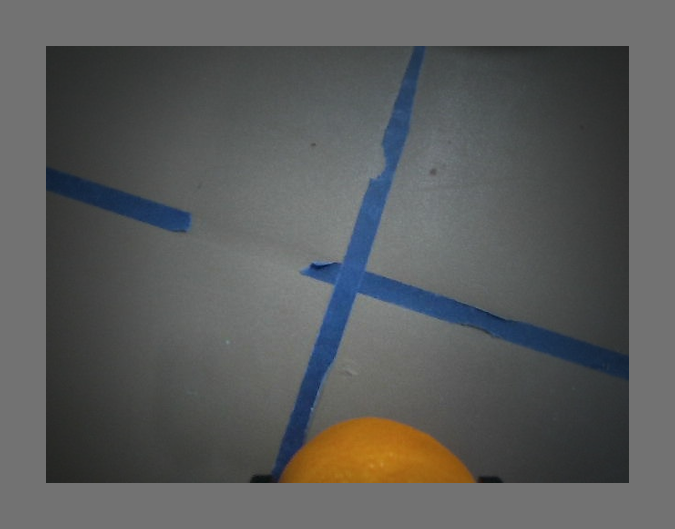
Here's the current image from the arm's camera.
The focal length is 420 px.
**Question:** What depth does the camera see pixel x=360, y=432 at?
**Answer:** 146 mm

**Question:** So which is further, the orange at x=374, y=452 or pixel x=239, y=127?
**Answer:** pixel x=239, y=127

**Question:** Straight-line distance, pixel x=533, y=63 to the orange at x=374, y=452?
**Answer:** 186 mm

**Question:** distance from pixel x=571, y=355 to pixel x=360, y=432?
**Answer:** 96 mm

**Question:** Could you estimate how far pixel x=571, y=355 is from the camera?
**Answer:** 175 mm

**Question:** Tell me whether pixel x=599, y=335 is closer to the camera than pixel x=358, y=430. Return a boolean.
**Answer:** false

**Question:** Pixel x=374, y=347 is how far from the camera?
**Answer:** 173 mm

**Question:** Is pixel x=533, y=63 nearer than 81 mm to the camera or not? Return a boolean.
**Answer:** false

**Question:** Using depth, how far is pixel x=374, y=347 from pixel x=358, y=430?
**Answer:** 35 mm

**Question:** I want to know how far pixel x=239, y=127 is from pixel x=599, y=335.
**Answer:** 179 mm

